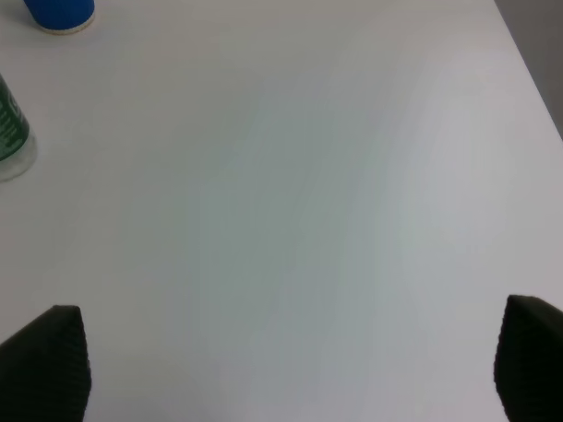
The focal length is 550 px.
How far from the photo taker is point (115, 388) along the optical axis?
0.324 metres

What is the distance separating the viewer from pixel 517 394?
0.373 ft

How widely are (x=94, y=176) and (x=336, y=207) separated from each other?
0.183 meters

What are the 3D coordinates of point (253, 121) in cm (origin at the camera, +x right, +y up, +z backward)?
(-2.3, 7.4, -45.5)

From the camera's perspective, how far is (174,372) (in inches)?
12.97

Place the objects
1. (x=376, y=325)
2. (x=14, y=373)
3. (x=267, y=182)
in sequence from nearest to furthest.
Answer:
(x=14, y=373), (x=376, y=325), (x=267, y=182)

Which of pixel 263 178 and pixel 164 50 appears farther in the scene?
pixel 164 50

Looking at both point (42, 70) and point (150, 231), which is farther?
point (42, 70)

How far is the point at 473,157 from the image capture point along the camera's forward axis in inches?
17.09

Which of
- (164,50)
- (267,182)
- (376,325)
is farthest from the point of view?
(164,50)

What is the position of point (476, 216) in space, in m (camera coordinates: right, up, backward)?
(0.139, -0.004, -0.400)

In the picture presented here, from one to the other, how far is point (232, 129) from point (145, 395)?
0.219 meters

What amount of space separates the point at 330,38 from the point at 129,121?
20.1 cm

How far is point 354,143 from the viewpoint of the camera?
17.40 inches

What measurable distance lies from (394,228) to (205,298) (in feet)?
0.460

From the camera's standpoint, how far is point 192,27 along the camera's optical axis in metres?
0.527

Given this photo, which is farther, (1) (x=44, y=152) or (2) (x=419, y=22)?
(2) (x=419, y=22)

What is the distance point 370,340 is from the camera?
34.2cm

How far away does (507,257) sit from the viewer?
379mm

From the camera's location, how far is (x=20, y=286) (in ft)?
1.192

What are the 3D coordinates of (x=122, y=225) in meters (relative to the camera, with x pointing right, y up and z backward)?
(-0.113, -0.010, -0.393)

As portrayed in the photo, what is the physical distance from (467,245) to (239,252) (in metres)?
0.157

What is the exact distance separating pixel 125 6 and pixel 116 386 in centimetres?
37.9
